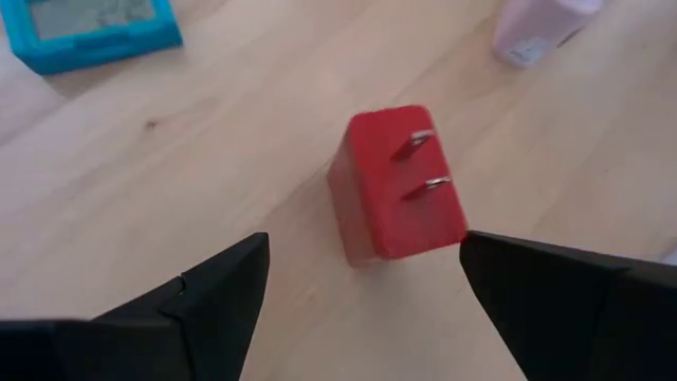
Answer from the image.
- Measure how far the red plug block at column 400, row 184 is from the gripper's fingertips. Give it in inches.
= 0.9
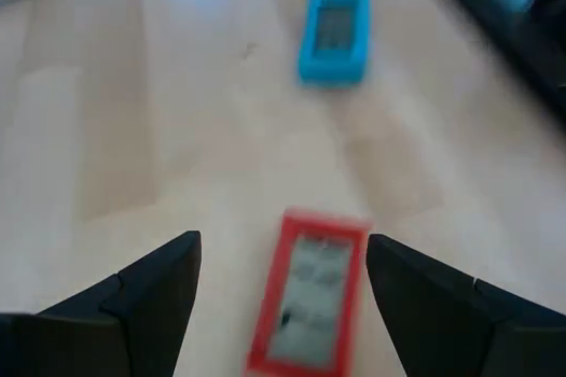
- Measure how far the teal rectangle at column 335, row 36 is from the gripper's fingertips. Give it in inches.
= 5.8
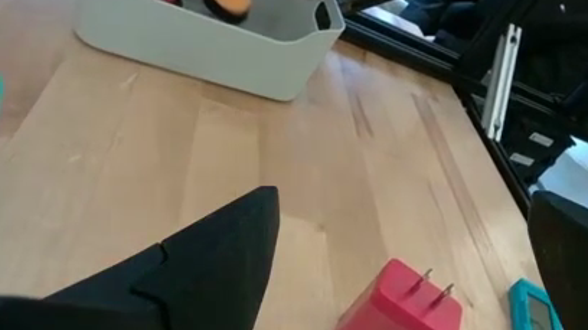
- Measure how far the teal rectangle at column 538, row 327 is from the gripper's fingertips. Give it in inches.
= 11.0
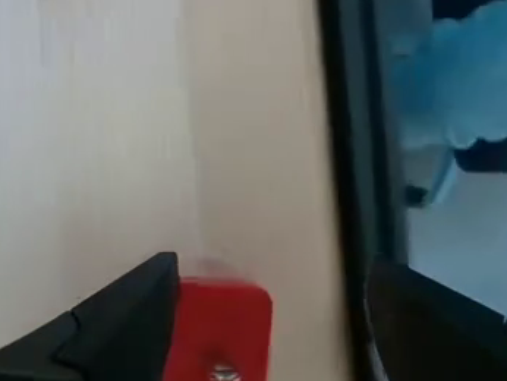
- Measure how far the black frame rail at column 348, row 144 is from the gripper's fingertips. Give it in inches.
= 3.3
